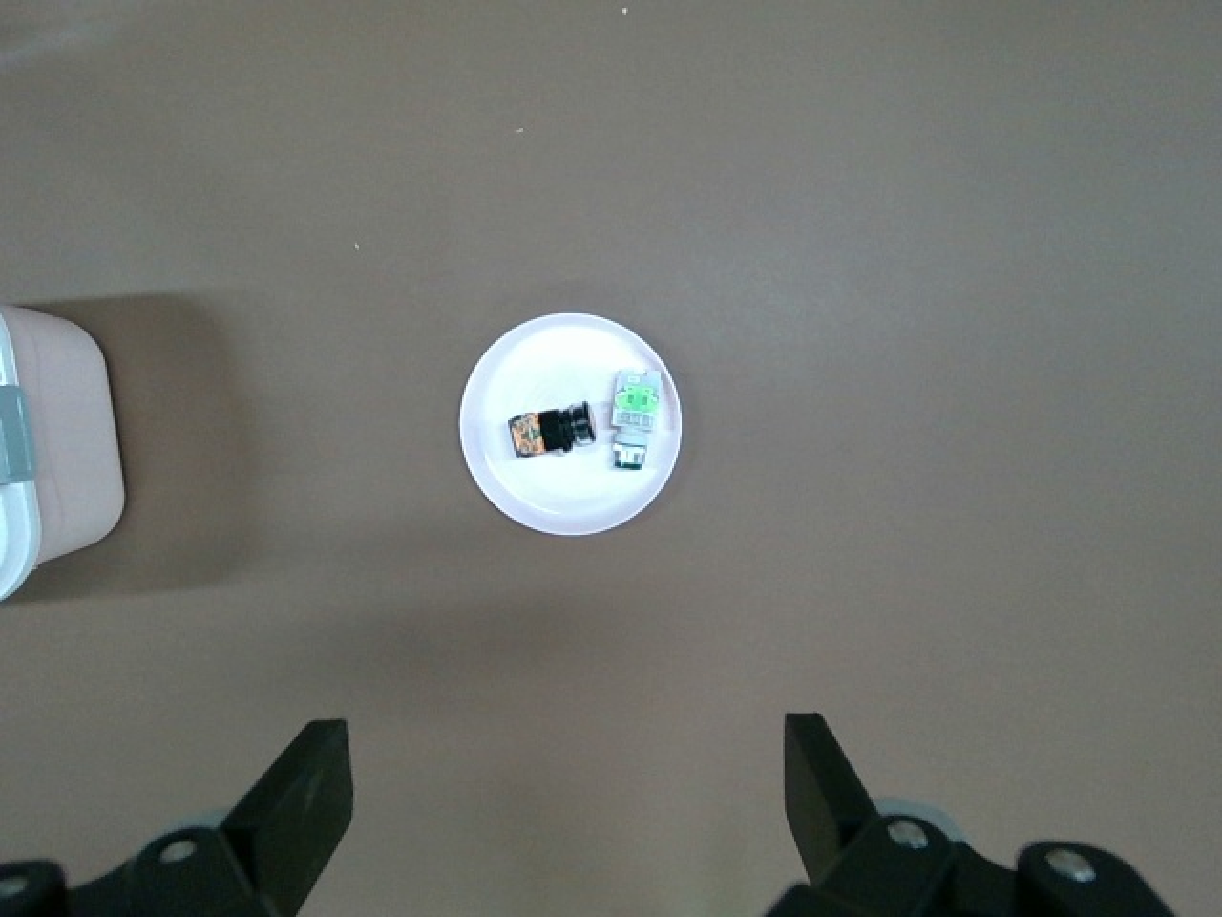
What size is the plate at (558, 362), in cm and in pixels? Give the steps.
Physical span: about 18.3 cm
Opposite edges: (570, 314), (570, 533)
Apparent span = 533 - 314 = 219 px
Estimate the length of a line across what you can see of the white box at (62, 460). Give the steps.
Physical span: about 18.6 cm
Opposite edges: (62, 319), (62, 554)
Apparent span = 554 - 319 = 235 px
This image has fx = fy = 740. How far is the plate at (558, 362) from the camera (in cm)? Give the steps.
Depth = focal length * physical span / apparent span = 740 * 18.3 / 219 = 61.8 cm
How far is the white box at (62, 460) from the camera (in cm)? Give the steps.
Depth = focal length * physical span / apparent span = 740 * 18.6 / 235 = 58.6 cm
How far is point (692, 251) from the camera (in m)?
0.615
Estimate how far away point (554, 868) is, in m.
0.667
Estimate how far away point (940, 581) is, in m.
0.635
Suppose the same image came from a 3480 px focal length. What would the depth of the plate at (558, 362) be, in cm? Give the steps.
Depth = focal length * physical span / apparent span = 3480 * 18.3 / 219 = 290.8 cm
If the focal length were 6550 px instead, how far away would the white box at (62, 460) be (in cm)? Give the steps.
Depth = focal length * physical span / apparent span = 6550 * 18.6 / 235 = 518.4 cm
